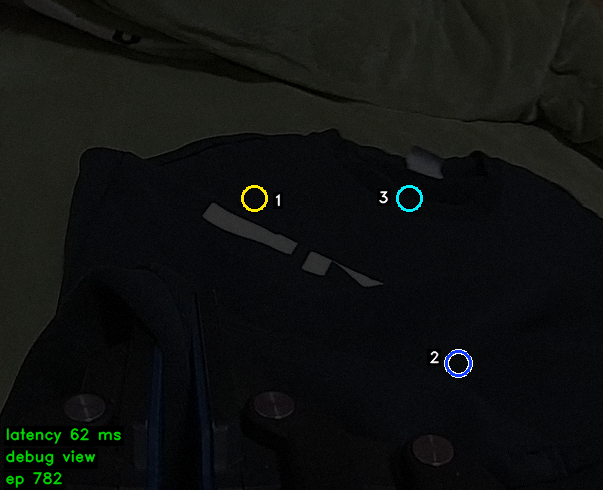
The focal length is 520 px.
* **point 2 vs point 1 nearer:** Point 2
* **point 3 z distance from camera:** 40 cm
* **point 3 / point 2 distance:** 16 cm
